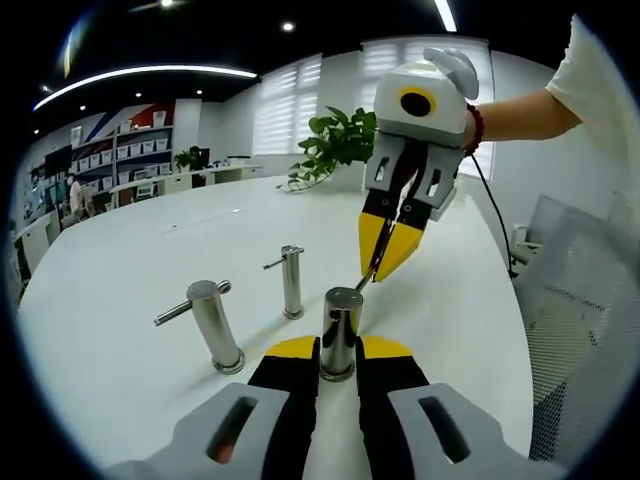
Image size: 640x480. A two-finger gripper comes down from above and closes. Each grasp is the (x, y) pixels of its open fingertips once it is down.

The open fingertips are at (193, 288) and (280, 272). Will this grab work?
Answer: No

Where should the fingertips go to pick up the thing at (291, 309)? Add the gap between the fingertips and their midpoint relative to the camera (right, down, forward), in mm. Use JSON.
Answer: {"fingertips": [[279, 266], [307, 301]], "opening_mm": 57, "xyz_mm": [-35, 30, 166]}

